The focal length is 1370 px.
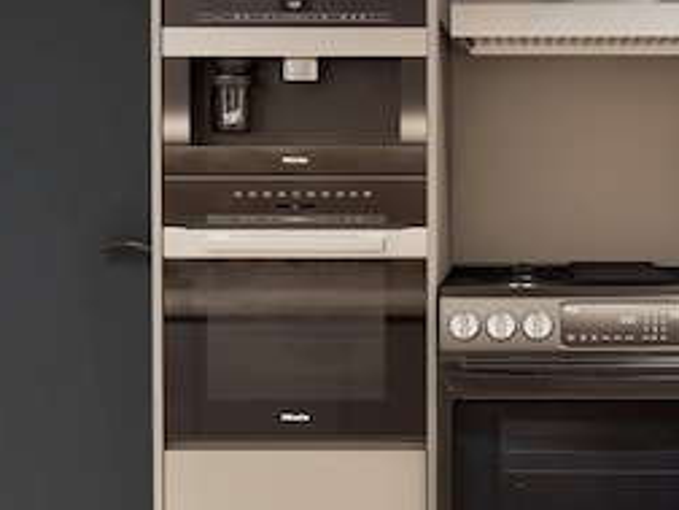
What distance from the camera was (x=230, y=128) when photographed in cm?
308

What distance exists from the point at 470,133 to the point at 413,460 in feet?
3.09

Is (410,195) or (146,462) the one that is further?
(146,462)

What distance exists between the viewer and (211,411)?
3.08 metres

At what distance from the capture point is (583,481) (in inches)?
115

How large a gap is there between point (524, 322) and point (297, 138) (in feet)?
2.11

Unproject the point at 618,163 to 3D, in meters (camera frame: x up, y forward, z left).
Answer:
(0.24, 3.49, -0.72)

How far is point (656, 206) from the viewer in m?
3.48

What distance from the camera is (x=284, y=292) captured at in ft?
9.96

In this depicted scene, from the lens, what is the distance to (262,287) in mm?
3043

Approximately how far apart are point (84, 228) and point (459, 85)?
1075 mm

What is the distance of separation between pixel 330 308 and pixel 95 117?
108cm

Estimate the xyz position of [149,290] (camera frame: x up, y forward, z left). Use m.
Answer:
(-0.09, 3.78, 0.50)

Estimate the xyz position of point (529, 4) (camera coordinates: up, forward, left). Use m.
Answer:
(0.56, 3.04, -0.42)

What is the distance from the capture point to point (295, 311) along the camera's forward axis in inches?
120

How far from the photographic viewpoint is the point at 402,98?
299 centimetres

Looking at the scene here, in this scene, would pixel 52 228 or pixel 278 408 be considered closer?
pixel 278 408

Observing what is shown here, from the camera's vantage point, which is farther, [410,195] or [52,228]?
[52,228]

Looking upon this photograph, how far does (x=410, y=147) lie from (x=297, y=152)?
0.81ft

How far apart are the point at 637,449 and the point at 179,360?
1.01m

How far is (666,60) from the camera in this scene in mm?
3453
